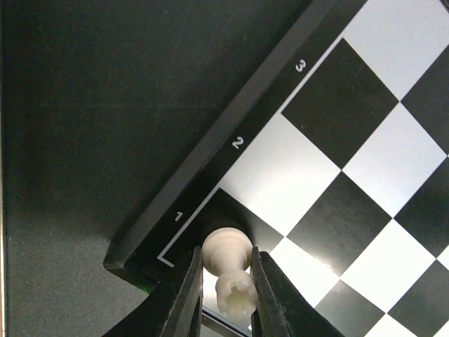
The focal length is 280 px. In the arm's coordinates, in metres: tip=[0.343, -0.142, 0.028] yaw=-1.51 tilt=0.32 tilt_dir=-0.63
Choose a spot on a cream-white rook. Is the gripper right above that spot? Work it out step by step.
Cream-white rook: pixel (231, 269)
Spot straight below the gripper: (227, 265)
Offset right in the picture ≈ -0.002 m
Offset up in the picture ≈ 0.006 m
Picture right, in the arm's axes = (cos(yaw), sin(yaw)) = (cos(-1.51), sin(-1.51)) = (0.061, -0.998)
Picture up, in the arm's axes = (-sin(yaw), cos(yaw)) = (0.998, 0.061)
Move = offset right × picture right + offset up × picture up = -0.002 × (0.061, -0.998) + 0.006 × (0.998, 0.061) = (0.006, 0.002) m
New position = tip + move = (0.343, -0.142) + (0.006, 0.002) = (0.349, -0.140) m
Length of the move = √(0.006² + 0.002²) = 0.006 m
Lined up (within 0.02 m)? 0.006 < 0.02, so yes
